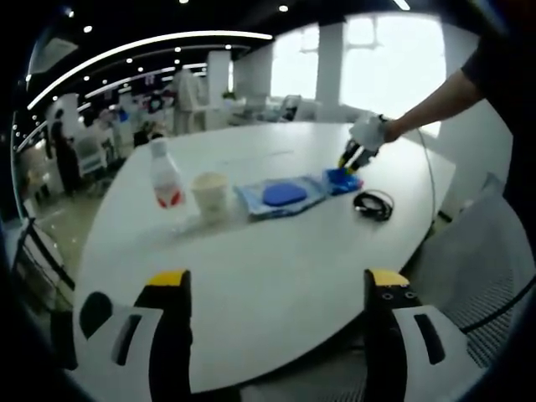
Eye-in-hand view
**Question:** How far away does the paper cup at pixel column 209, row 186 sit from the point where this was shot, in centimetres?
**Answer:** 30.3cm, roughly.

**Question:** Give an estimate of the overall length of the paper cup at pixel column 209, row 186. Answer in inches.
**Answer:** close to 3.8in

